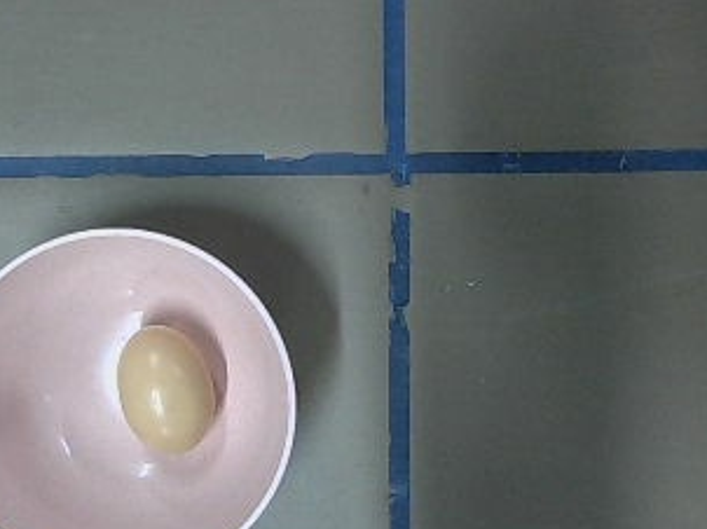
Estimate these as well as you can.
A case fits the small tan-brown oval egg at (167,392) snugly. Would there be room to spare if the pink bowl at (52,469) were put in it instead?
a. yes b. no
b
In a selfie-style mirrored version of this photo, is the small tan-brown oval egg at (167,392) on the left side?
a. yes b. no
b
